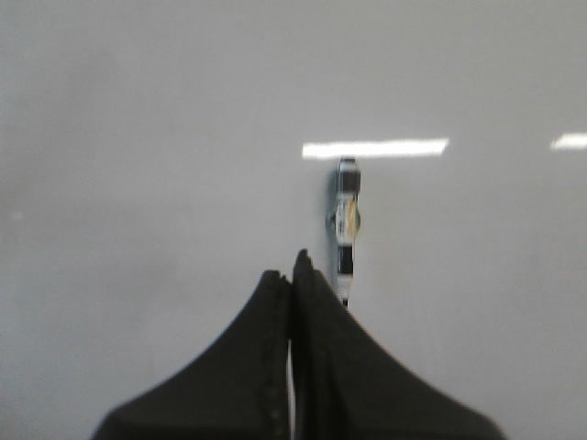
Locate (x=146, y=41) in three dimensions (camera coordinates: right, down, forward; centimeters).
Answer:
(-13.2, -14.0, 40.3)

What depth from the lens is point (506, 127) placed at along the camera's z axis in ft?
1.37

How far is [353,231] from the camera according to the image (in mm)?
397

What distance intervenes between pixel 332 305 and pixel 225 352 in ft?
0.10

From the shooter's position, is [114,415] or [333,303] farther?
[333,303]

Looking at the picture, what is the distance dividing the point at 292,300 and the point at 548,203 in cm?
39.1

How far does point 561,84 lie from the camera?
0.42 metres

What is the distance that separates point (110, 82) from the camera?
1.319ft

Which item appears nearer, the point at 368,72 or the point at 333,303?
the point at 333,303

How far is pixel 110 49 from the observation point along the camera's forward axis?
0.40 metres

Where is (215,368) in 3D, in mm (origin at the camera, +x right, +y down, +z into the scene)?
(-13, 27, 73)

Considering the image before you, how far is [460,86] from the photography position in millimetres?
414

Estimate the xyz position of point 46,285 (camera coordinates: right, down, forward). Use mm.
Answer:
(-221, 77, 405)

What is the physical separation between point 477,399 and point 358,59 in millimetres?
338

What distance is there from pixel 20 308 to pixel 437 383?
38.7 centimetres

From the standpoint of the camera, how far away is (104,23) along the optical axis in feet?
1.31

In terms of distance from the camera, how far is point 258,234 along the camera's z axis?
0.41 m

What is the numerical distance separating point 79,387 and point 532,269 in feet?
1.42

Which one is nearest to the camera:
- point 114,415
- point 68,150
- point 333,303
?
point 114,415

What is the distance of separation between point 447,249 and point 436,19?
0.690 feet

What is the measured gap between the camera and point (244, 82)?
407 mm

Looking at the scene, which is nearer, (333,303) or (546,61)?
(333,303)

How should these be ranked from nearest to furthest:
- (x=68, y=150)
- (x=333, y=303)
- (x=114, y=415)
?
(x=114, y=415) → (x=333, y=303) → (x=68, y=150)
